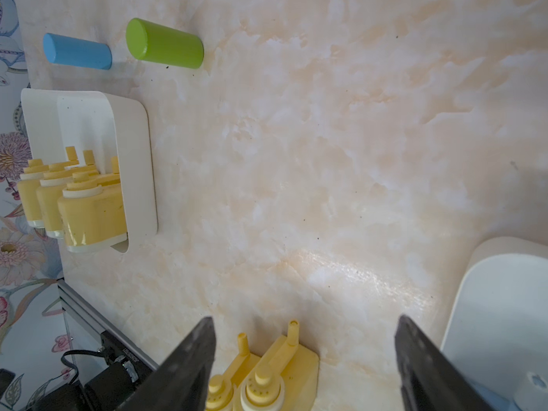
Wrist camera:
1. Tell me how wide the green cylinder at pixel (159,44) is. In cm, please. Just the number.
3.0
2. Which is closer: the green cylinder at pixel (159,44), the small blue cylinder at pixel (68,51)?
green cylinder
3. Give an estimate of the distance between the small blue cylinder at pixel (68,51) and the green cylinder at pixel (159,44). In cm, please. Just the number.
16.9
